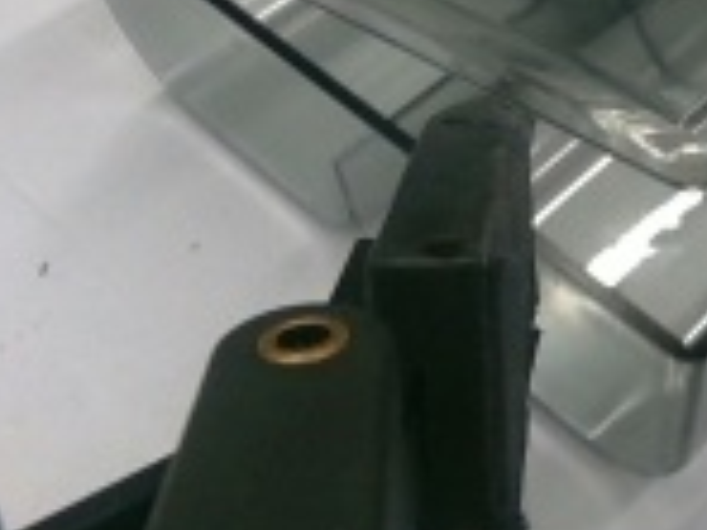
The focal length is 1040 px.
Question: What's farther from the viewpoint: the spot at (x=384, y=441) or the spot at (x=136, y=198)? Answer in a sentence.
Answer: Looking at the spot at (x=384, y=441) and the spot at (x=136, y=198), the one further back is the spot at (x=136, y=198).

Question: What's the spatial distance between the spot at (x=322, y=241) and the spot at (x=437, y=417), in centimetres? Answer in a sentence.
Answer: Measured in 3D, the distance from the spot at (x=322, y=241) to the spot at (x=437, y=417) is 8.8 cm.

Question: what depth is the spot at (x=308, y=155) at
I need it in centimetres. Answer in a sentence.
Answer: The camera sees the spot at (x=308, y=155) at a depth of 15.1 cm.

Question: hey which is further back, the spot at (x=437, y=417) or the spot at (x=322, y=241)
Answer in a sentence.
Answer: As for the spot at (x=437, y=417) and the spot at (x=322, y=241), the farther away is the spot at (x=322, y=241).

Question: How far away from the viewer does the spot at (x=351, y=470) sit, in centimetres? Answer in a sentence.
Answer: The z-distance from the camera to the spot at (x=351, y=470) is 6.6 cm.

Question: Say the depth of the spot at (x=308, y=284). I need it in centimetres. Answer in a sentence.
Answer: The distance between the lens and the spot at (x=308, y=284) is 16.6 cm.

